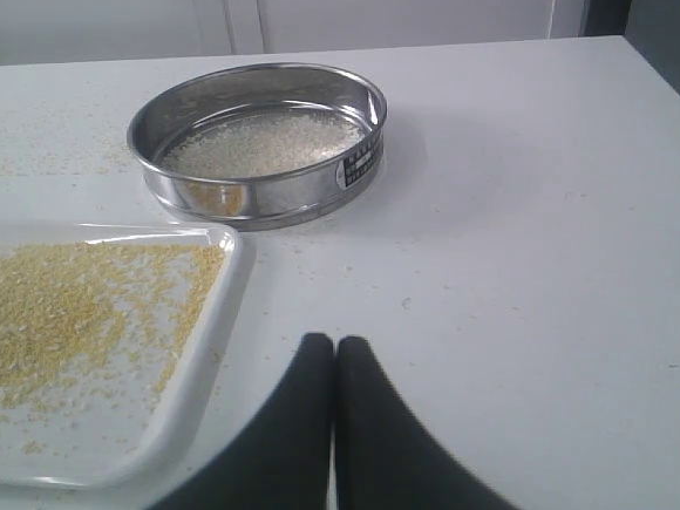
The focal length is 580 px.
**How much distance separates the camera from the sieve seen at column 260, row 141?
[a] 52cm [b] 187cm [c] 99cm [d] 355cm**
a

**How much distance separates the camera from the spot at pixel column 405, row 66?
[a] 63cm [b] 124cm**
a

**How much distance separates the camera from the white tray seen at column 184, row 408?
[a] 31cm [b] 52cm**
a

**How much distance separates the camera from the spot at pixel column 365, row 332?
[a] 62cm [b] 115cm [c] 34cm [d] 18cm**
c

